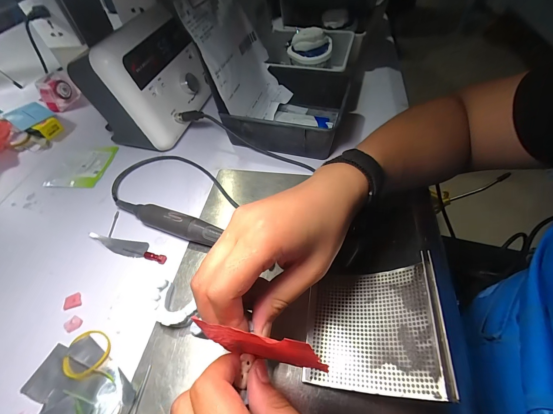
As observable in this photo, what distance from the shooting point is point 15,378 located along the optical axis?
24.9 centimetres

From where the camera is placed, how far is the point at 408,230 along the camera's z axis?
317 mm

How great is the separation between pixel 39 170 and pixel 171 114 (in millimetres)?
228

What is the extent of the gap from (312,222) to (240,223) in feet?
0.167

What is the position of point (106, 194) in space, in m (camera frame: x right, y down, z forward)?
(-0.244, -0.018, 0.386)

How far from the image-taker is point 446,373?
0.181 metres

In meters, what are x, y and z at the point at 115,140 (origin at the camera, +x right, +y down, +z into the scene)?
(-0.260, -0.107, 0.436)

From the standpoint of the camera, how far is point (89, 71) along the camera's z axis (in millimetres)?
334

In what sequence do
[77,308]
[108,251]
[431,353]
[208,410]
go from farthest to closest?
[108,251], [77,308], [431,353], [208,410]

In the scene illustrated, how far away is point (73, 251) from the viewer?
32.9cm

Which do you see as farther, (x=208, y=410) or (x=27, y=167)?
(x=27, y=167)

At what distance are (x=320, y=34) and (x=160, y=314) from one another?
484 mm

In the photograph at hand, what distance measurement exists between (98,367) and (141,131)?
0.984 ft

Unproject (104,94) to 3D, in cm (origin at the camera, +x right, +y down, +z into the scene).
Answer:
(-22.9, -14.9, 35.9)

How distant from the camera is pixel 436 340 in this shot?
0.196 m

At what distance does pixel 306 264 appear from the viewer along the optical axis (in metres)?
0.197

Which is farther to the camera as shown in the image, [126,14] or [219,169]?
[126,14]

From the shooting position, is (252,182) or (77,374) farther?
(252,182)

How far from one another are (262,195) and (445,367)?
259mm

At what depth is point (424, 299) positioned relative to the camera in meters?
0.217

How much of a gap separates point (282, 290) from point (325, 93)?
391 millimetres

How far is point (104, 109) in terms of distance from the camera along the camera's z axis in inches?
15.02

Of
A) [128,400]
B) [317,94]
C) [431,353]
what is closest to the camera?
[431,353]
